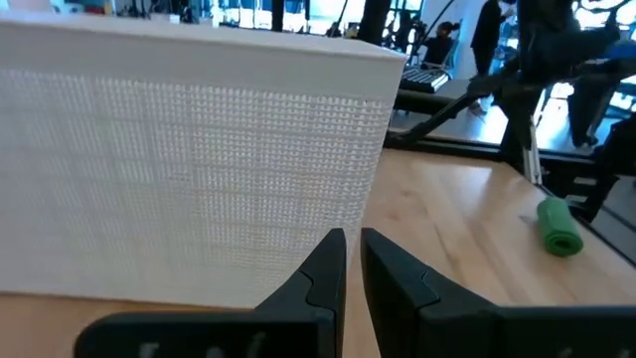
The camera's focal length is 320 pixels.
the surface at column 199, row 268 depth ... 25.0 centimeters.
further back: the surface at column 435, row 105 or the surface at column 200, row 43 ... The surface at column 435, row 105.
the surface at column 540, row 96 distance from viewpoint ... 40.2 centimeters.
camera-to-surface at column 322, row 100 distance ... 18.5 centimeters.
the surface at column 392, row 284 depth estimate ... 7.3 centimeters.
d(the surface at column 392, row 284, the surface at column 200, row 43) ... 15.8 centimeters.
camera-to-surface at column 81, row 278 distance ... 25.9 centimeters.
point-to-point distance the surface at column 322, row 100–the surface at column 81, row 278 ... 24.3 centimeters.
